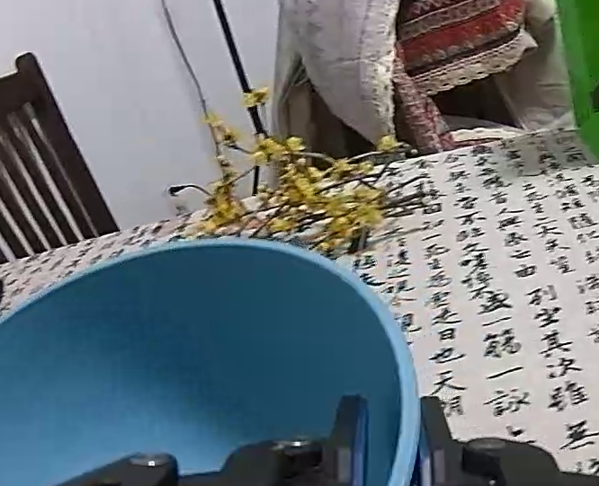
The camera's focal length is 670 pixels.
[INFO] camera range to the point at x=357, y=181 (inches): 24
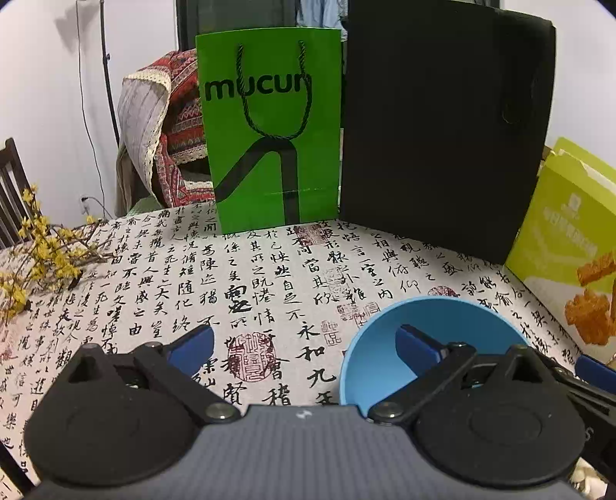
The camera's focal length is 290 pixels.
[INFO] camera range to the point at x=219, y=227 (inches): 17
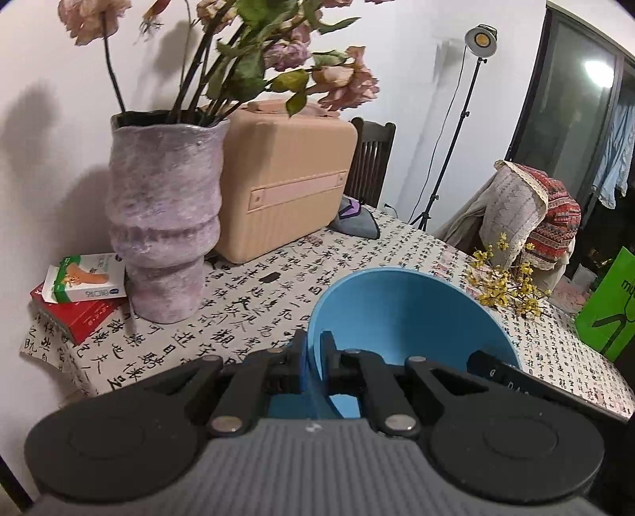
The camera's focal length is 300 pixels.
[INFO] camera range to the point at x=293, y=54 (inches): 11
